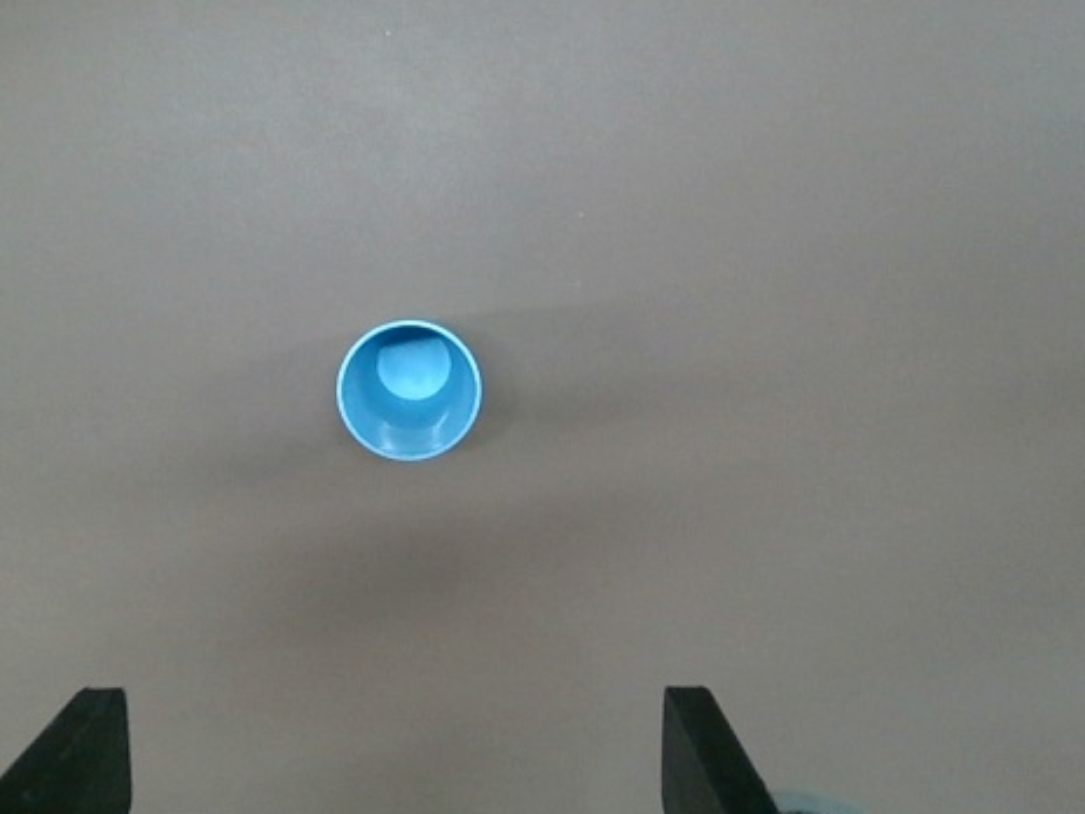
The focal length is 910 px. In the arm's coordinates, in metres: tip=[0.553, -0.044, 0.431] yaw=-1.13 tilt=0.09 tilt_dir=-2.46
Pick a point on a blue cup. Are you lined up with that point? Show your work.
Blue cup: at (410, 389)
Where the gripper would land: (426, 349)
Offset right in the image ~ -0.011 m
Offset up in the image ~ -0.025 m
Image right, in the arm's axes = (cos(yaw), sin(yaw)) = (cos(-1.13), sin(-1.13)) = (0.427, -0.904)
Image up, in the arm's axes = (-sin(yaw), cos(yaw)) = (0.904, 0.427)
Move = offset right * image right + offset up * image up = -0.011 * (0.427, -0.904) + (-0.025) * (0.904, 0.427) = (-0.027, -0.001) m
New position = tip + move = (0.553, -0.044) + (-0.027, -0.001) = (0.526, -0.045) m
Distance to move = sqrt((-0.027)**2 + (-0.001)**2) = 0.027 m
Lined up (within 0.02 m)? 0.027 >= 0.02, so no
